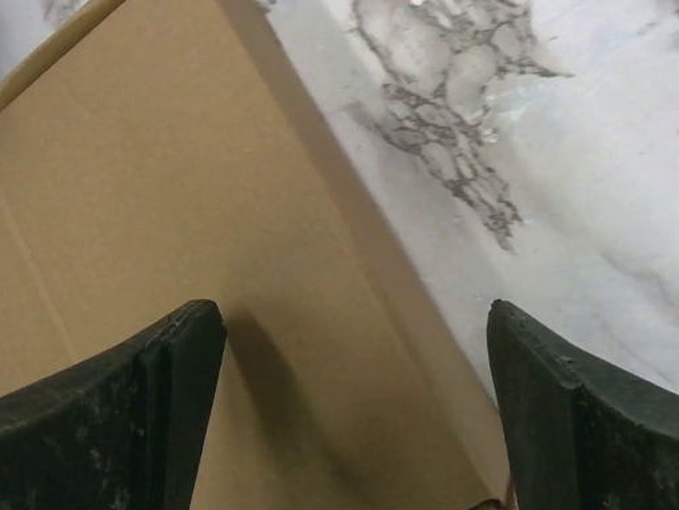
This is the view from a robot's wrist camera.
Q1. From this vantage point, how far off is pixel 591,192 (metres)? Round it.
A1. About 0.18 metres

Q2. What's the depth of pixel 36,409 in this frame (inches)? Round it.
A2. About 3 inches

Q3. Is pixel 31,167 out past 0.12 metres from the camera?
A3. Yes

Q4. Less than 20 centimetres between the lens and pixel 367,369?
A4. Yes

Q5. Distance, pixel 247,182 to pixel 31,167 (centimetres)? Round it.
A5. About 8 centimetres

